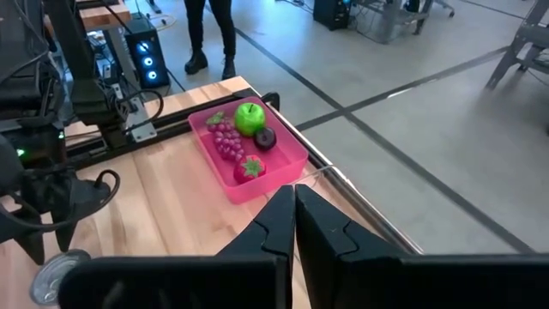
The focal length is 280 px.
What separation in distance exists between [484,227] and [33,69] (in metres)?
1.93

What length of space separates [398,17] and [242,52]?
1793mm

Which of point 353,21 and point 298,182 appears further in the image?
point 353,21

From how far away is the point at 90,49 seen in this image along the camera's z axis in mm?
531

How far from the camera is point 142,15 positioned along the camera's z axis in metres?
2.31

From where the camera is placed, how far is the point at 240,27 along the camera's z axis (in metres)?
3.46

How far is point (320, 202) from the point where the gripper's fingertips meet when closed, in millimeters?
20

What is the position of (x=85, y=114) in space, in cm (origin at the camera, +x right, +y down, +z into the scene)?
(-37.0, -7.4, 54.5)

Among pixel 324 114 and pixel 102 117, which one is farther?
pixel 324 114

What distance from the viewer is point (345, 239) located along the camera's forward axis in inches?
2.56

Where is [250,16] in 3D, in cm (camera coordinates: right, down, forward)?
(-30.0, -182.1, 374.3)

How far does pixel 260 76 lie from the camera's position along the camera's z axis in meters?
2.59

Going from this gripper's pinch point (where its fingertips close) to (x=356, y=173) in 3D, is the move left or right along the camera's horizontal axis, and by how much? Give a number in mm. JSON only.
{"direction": "right", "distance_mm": 513}

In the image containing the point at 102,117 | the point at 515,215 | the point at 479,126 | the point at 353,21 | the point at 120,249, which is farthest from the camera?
the point at 353,21

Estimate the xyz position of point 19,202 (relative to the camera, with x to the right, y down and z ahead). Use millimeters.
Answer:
(-337, 66, 366)

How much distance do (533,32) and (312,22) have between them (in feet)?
7.29

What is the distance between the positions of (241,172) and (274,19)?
3.61 metres

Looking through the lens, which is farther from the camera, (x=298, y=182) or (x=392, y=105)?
(x=392, y=105)

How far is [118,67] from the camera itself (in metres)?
1.84

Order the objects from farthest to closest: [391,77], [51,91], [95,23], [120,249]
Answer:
[391,77] → [95,23] → [120,249] → [51,91]

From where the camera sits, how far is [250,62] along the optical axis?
2803mm

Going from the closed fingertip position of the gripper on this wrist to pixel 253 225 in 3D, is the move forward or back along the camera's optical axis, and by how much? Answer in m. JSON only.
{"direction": "back", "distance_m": 0.036}

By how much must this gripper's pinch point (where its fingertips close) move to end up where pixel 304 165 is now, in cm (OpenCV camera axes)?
(5.4, 0.8, 47.7)

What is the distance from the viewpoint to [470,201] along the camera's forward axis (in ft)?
5.35

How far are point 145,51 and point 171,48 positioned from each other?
86.1cm

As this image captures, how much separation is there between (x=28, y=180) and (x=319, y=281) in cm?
44.6

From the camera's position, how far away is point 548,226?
1.52m
